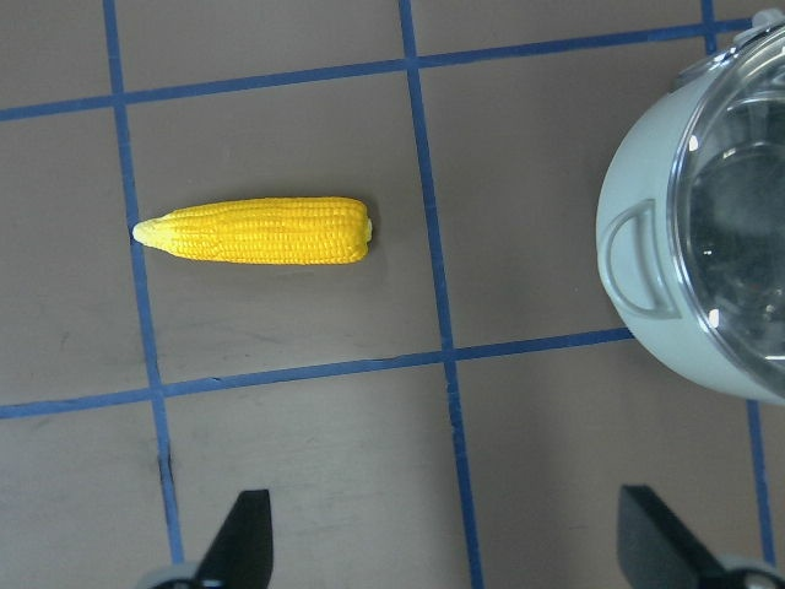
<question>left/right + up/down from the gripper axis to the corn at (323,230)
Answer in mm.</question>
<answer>Left: 65 mm, then up: 79 mm</answer>
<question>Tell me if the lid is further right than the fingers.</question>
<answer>Yes</answer>
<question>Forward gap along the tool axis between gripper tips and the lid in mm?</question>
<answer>About 261 mm</answer>
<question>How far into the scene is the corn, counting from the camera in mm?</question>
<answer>About 411 mm</answer>
